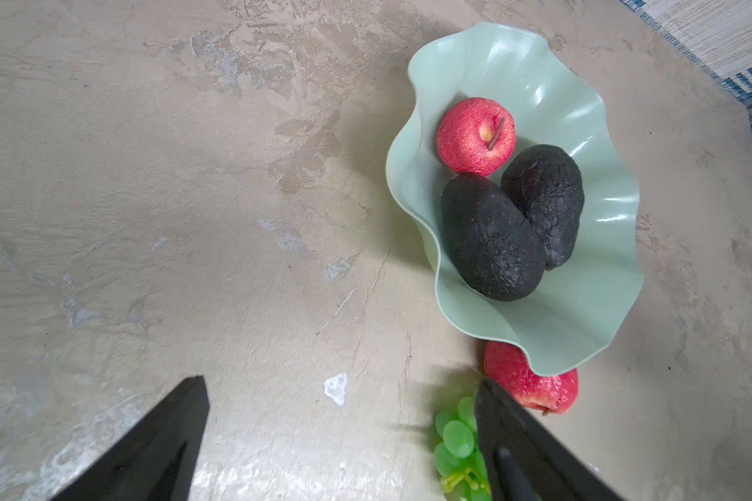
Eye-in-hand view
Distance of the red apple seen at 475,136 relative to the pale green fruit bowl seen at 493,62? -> Approx. 65 mm.
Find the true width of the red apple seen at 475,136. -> Approx. 56 mm.
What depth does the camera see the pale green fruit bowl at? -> Approx. 242 mm.
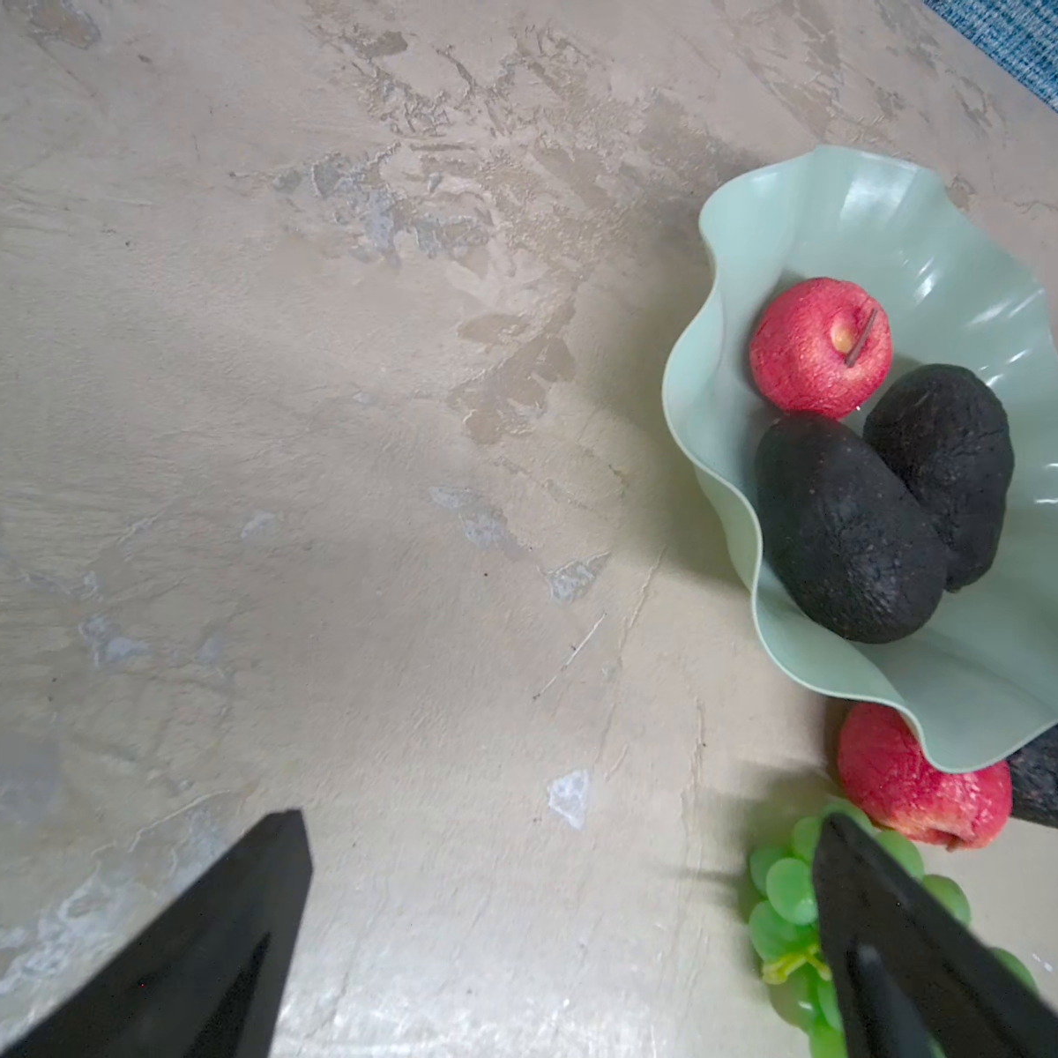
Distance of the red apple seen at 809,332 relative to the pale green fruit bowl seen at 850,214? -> Approx. 62 mm.
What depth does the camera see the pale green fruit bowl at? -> Approx. 256 mm.
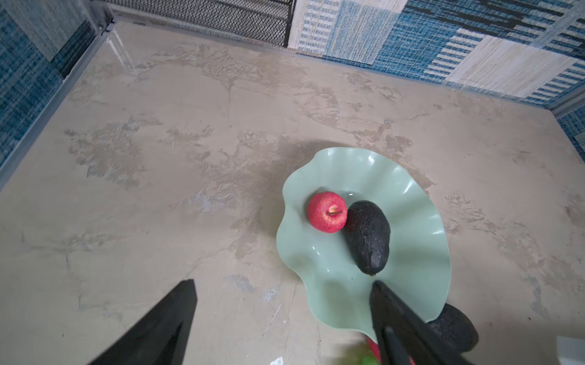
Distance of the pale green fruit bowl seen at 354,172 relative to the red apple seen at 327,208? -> Approx. 83 mm.
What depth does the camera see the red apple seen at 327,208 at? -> Approx. 277 mm.
